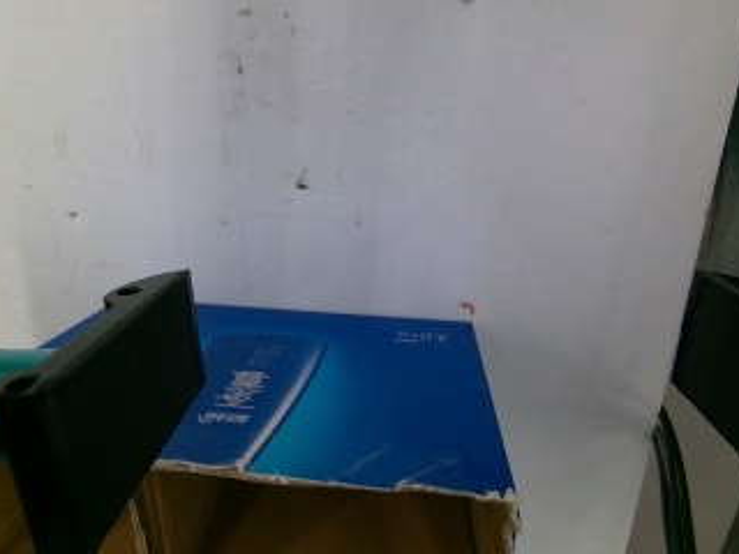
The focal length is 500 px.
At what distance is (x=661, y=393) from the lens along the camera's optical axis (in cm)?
34.9

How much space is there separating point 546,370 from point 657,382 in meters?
0.08

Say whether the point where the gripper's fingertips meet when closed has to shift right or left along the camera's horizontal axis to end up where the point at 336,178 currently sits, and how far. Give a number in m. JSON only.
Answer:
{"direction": "left", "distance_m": 0.036}

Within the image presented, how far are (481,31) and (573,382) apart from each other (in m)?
0.24

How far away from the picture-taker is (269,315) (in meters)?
0.34

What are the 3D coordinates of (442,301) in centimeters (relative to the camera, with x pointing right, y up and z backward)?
(5.0, -1.6, -33.8)

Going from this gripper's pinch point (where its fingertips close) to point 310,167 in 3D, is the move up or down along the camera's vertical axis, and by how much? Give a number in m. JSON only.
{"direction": "up", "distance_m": 0.076}

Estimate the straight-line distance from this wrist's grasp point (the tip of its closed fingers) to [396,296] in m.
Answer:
0.23

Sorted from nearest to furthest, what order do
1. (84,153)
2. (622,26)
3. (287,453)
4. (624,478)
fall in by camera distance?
(287,453)
(622,26)
(84,153)
(624,478)

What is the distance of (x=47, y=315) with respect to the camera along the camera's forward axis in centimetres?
36.3

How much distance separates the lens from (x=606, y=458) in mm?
370

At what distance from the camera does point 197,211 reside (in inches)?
13.02

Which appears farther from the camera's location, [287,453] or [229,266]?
[229,266]

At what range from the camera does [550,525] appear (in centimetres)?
39.3

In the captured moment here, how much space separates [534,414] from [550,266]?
11.4 centimetres

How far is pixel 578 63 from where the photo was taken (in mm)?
286

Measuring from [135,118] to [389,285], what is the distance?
19.0cm

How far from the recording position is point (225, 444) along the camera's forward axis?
0.683 ft

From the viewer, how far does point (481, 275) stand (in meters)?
0.33

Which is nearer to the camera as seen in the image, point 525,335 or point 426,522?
point 426,522

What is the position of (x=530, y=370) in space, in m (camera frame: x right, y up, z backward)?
(0.114, -0.066, -0.351)

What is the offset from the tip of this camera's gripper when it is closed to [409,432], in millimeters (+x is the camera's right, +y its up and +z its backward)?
(3, -61, -108)

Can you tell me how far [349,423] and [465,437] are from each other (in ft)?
0.17

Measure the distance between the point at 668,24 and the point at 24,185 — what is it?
408mm

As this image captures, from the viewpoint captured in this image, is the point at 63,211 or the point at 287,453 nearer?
the point at 287,453

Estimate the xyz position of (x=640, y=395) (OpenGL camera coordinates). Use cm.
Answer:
(19.6, -8.6, -35.1)

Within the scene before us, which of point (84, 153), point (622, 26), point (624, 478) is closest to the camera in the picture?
point (622, 26)
